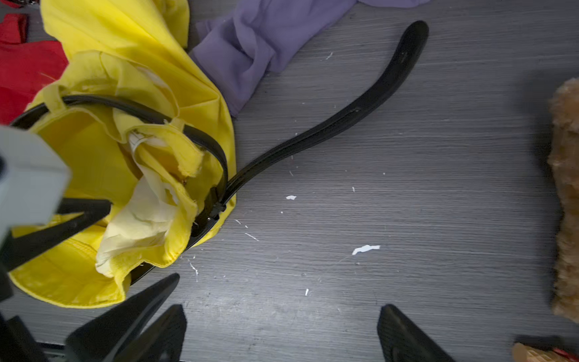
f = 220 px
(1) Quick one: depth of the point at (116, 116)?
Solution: Maybe 19.7 cm.
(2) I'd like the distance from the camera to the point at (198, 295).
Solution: It's roughly 30.4 cm from the lens.
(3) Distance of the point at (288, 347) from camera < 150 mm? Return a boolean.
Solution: False
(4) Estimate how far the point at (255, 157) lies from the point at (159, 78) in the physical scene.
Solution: Estimated: 13.6 cm.
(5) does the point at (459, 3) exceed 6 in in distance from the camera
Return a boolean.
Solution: True
